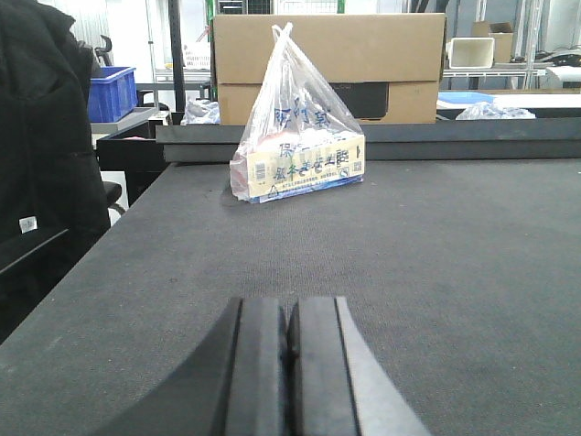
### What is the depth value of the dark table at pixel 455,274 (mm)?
472

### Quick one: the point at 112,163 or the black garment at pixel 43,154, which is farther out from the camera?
point at 112,163

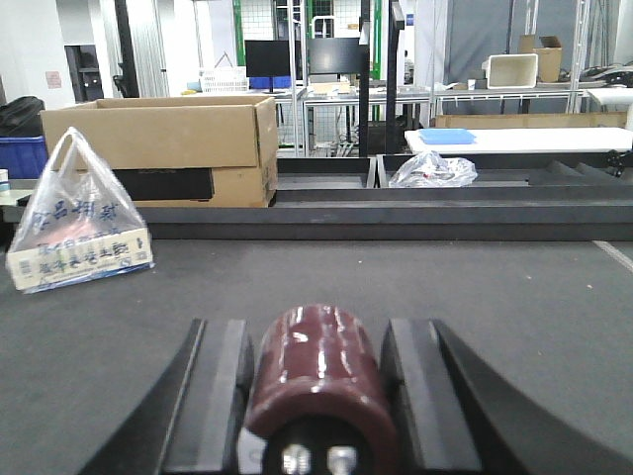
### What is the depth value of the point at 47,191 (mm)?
862

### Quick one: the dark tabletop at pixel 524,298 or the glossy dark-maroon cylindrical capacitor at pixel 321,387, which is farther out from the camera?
dark tabletop

